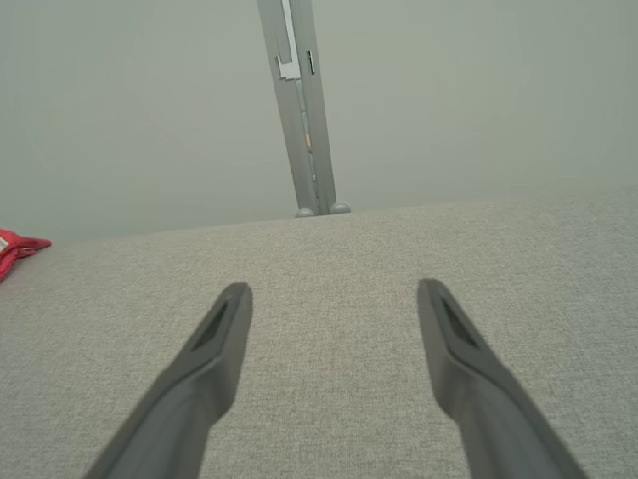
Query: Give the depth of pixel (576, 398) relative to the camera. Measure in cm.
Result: Maybe 22.0 cm.
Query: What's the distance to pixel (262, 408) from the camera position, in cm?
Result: Roughly 23.9 cm from the viewpoint.
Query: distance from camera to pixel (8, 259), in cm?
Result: 45.0 cm.
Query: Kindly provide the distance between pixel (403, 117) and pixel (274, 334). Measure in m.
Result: Roughly 0.537 m.
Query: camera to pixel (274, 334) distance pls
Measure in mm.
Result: It's about 291 mm away.
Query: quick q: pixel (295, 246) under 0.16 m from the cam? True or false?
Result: False
